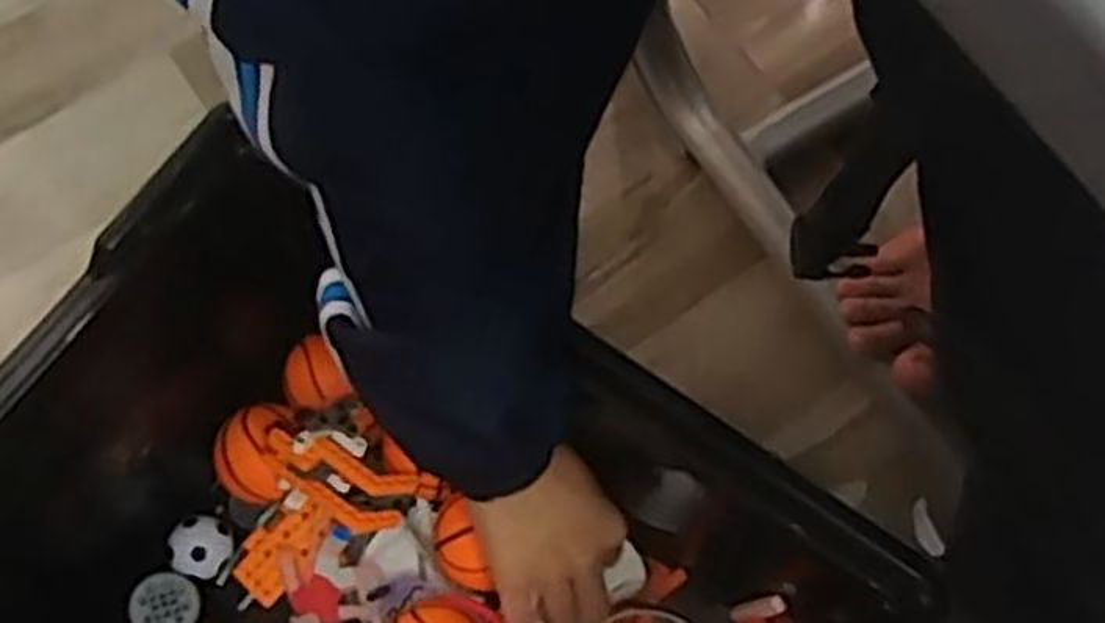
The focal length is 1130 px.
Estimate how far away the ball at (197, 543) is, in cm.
72.1
